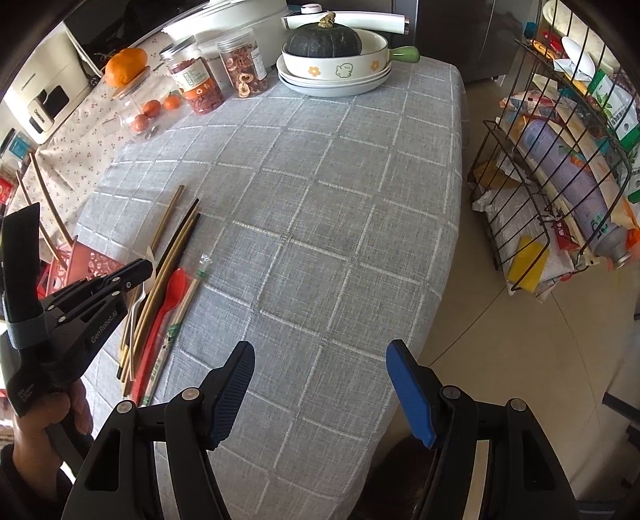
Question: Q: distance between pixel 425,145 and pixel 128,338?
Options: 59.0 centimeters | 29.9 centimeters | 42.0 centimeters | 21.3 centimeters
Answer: 42.0 centimeters

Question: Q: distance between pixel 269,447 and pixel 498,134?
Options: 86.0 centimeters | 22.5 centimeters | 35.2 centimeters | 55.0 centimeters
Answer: 55.0 centimeters

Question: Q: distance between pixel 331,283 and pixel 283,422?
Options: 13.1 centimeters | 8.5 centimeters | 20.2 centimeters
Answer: 13.1 centimeters

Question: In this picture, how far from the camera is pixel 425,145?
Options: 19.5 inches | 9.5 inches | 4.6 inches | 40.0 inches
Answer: 9.5 inches

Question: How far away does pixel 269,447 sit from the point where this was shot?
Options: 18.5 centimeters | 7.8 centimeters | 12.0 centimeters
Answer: 18.5 centimeters

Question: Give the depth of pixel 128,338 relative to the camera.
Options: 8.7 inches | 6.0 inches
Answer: 8.7 inches

